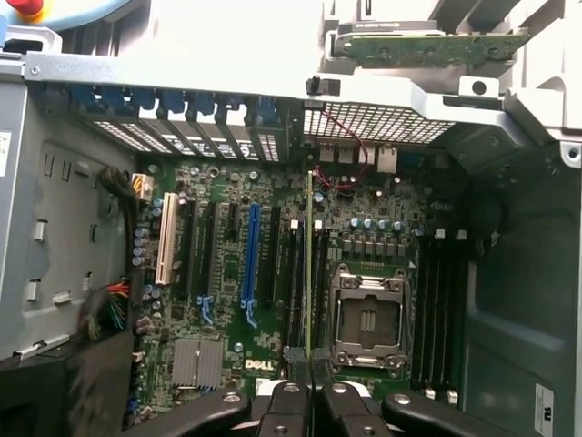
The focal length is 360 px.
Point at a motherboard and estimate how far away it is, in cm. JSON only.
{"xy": [233, 259], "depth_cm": 34.7}
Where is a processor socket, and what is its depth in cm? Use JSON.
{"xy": [368, 302], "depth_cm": 34.0}
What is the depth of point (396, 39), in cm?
29.9
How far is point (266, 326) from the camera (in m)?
0.342
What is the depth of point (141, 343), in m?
0.340
